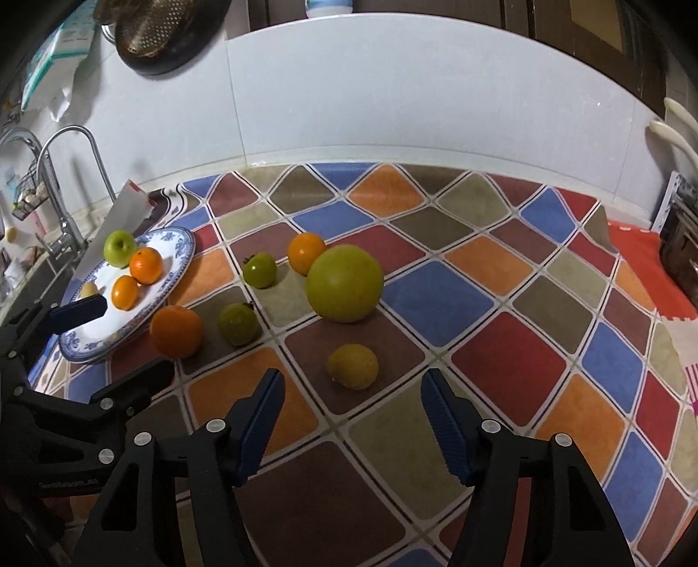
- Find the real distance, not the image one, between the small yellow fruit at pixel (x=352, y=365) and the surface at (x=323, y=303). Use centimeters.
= 4.6
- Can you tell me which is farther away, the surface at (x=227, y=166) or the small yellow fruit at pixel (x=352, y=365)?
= surface at (x=227, y=166)
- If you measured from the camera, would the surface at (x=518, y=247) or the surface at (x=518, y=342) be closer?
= surface at (x=518, y=342)
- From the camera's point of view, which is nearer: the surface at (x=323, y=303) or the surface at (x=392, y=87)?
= surface at (x=323, y=303)
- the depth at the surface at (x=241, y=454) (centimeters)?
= 6.3
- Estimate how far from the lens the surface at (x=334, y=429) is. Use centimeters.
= 13.4
